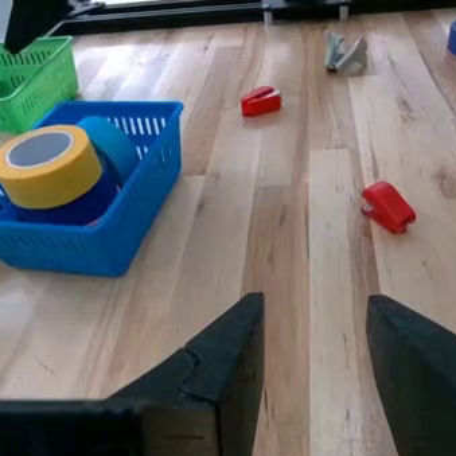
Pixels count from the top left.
[request] The blue basket at [93, 249] sits toward which compass direction, west or east, if this photo was taken with the camera level and looking north?
[reply] west
[request] If the camera turned away from the yellow tape roll at [47, 168] by mistake, from which edge of the view would the yellow tape roll at [47, 168] leave, right or left?
[reply] left
